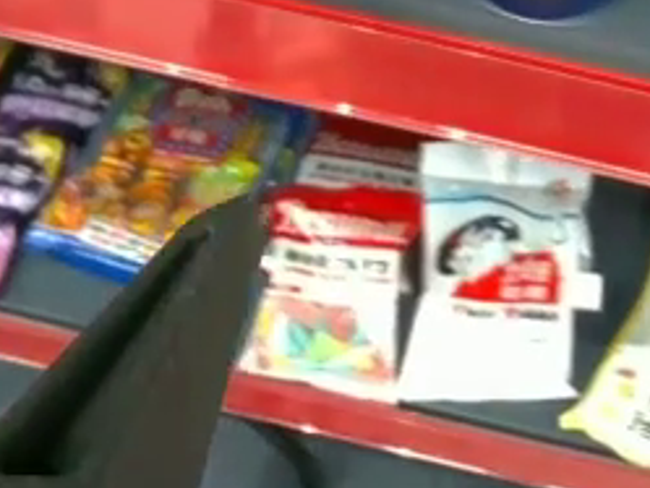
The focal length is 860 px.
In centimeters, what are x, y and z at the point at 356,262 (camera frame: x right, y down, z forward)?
(2.8, 1.6, 69.4)

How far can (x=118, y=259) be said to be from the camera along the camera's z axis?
735 millimetres

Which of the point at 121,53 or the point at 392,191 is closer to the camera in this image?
the point at 121,53

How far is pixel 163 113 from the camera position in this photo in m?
0.793

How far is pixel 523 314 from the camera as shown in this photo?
0.662 meters

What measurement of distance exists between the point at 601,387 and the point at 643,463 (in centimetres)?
6.5

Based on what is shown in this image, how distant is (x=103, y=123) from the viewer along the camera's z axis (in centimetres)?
79.9

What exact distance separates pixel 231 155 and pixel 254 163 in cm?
2.1

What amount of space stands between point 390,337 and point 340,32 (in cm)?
39.3

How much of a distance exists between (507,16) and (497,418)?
1.370 feet

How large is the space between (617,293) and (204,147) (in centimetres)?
37.0

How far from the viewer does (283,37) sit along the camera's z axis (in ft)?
1.082

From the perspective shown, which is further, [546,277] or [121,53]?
[546,277]

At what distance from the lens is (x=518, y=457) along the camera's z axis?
65.9cm

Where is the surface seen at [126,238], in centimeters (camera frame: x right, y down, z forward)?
(-15.1, -0.3, 73.7)

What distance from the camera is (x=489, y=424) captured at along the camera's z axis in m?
0.656

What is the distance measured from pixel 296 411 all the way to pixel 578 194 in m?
0.288

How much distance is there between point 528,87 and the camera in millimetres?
304

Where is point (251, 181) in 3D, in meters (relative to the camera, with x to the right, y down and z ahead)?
(-0.056, -0.051, 0.758)

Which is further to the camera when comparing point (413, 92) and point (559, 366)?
point (559, 366)

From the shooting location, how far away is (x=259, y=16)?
1.079ft
